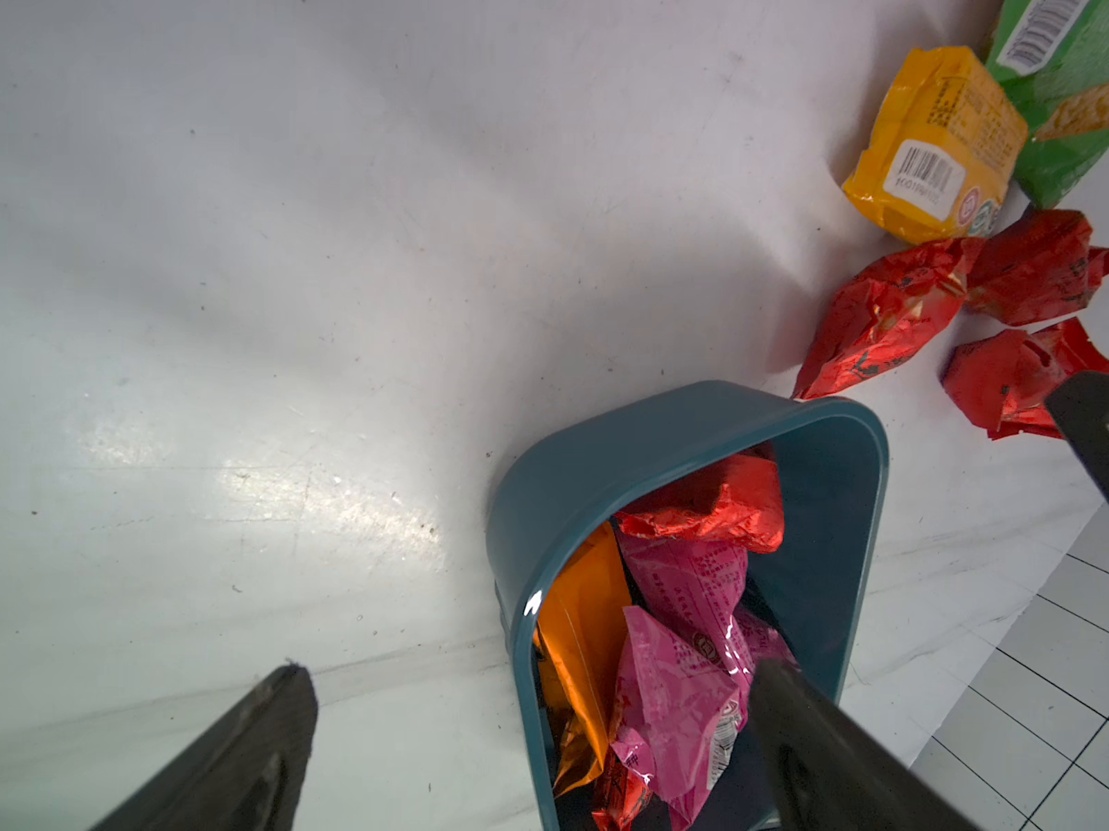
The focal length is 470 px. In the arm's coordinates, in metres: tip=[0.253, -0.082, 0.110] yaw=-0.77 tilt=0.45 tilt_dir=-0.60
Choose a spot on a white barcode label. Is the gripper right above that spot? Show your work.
White barcode label: pixel (927, 177)
Going straight down, the gripper lands at: (400, 469)
Gap right in the image ≈ 0.211 m
Gap up in the image ≈ 0.094 m
Image right, in the arm's axes = (cos(yaw), sin(yaw)) = (cos(-0.77), sin(-0.77)) = (0.718, -0.696)
Image up, in the arm's axes = (-sin(yaw), cos(yaw)) = (0.696, 0.718)
Move = gap right × image right + gap up × image up = 0.211 × (0.718, -0.696) + 0.094 × (0.696, 0.718) = (0.217, -0.079) m
New position = tip + move = (0.253, -0.082) + (0.217, -0.079) = (0.470, -0.161) m
Distance to move = √(0.217² + (-0.079)²) = 0.231 m
Lined up (within 0.02 m)? 0.231 ≥ 0.02, so no
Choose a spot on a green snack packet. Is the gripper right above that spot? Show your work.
Green snack packet: pixel (1052, 79)
Going straight down, the gripper lands at: (400, 469)
Gap right in the image ≈ 0.272 m
Gap up in the image ≈ 0.129 m
Image right, in the arm's axes = (cos(yaw), sin(yaw)) = (cos(-0.77), sin(-0.77)) = (0.718, -0.696)
Image up, in the arm's axes = (-sin(yaw), cos(yaw)) = (0.696, 0.718)
Move = gap right × image right + gap up × image up = 0.272 × (0.718, -0.696) + 0.129 × (0.696, 0.718) = (0.285, -0.097) m
New position = tip + move = (0.253, -0.082) + (0.285, -0.097) = (0.538, -0.179) m
Distance to move = √(0.285² + (-0.097)²) = 0.301 m
Lined up (within 0.02 m)? 0.301 ≥ 0.02, so no
